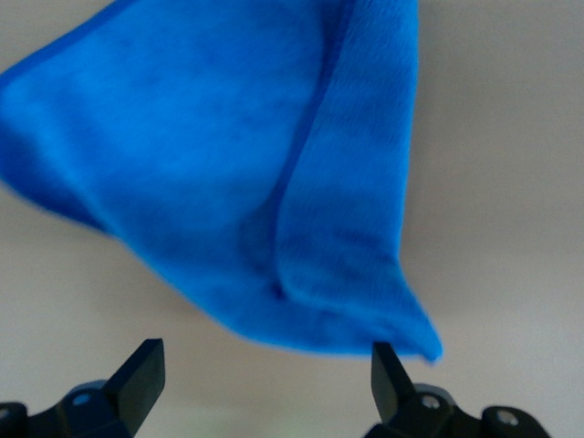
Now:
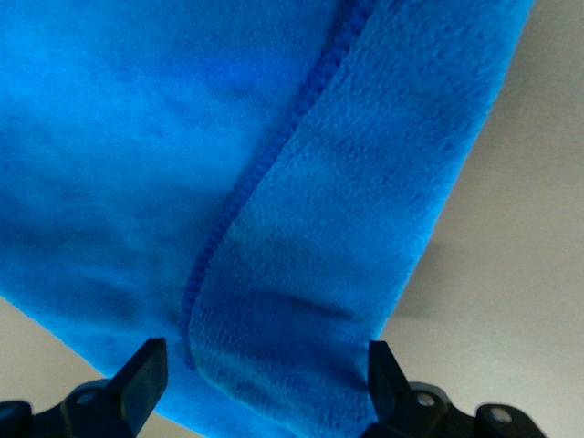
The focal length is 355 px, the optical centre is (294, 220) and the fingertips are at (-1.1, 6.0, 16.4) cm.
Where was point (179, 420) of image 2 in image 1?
[276, 340]
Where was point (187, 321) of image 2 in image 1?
[272, 254]
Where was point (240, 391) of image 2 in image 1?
[315, 290]
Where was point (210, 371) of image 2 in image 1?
[293, 281]
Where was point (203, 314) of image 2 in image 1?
[282, 245]
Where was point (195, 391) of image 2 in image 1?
[283, 314]
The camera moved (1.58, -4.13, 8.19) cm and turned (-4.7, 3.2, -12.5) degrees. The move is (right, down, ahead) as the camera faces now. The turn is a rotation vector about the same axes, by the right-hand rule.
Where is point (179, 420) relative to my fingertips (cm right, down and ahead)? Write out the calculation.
Same point in image 1: (276, 340)
Lens distortion: small
Corrected for the turn = (276, 340) rotated by (4.7, -3.2, 12.5) degrees = (235, 301)
Disparity in y = 301 - 420 = -119 px
Pixels from centre = 301 - 220 = 81 px
Depth = (focal length * move down - pixels from centre * move ahead) / disparity = (355 * (-4.13) - 81 * 8.19) / (-119) = (-1466.15 - 663.39) / (-119) = -2129.54 / (-119) = 17.9 cm
Right of the camera ≈ -5.9 cm
Down from the camera ≈ 10.2 cm
From the fingertips = (right, down, depth) - fingertips = (-5.9, 10.2, 17.9) - (-1.1, 6.0, 16.4) = (-4.8, 4.2, 1.5) cm
Would the fingertips close on that exact spot? no
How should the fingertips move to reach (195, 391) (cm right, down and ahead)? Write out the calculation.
Same point in image 1: (283, 314)
Lens distortion: small
Corrected for the turn = (283, 314) rotated by (4.7, -3.2, 12.5) degrees = (247, 277)
Disparity in y = 277 - 391 = -114 px
Pixels from centre = 277 - 220 = 57 px
Depth = (focal length * move down - pixels from centre * move ahead) / disparity = (355 * (-4.13) - 57 * 8.19) / (-114) = (-1466.15 - 466.83) / (-114) = -1932.98 / (-114) = 17.0 cm
Right of the camera = (x - centre x) * depth / focal length = (195 - 294) * 17.0 / 355 = -4.7 cm
Down from the camera = (y - centre y) * depth / focal length = (391 - 220) * 17.0 / 355 = 8.2 cm
From the fingertips = (right, down, depth) - fingertips = (-4.7, 8.2, 17.0) - (-1.1, 6.0, 16.4) = (-3.6, 2.2, 0.6) cm
Would the fingertips close on that exact spot? no
